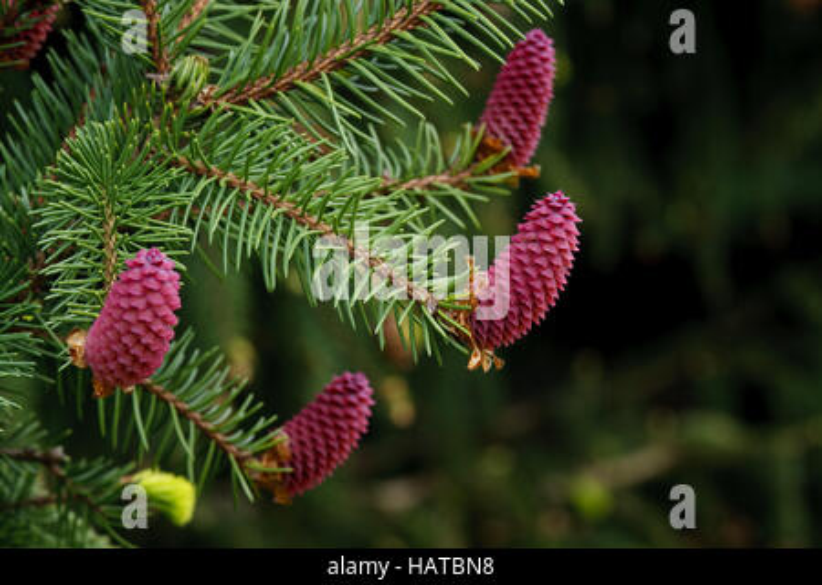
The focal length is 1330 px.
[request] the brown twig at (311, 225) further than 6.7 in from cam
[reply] yes
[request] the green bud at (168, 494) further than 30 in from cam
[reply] no
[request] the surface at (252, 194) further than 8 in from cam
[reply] yes
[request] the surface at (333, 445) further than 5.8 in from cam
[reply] yes
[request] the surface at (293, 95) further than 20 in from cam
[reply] no
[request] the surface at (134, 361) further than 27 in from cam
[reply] no
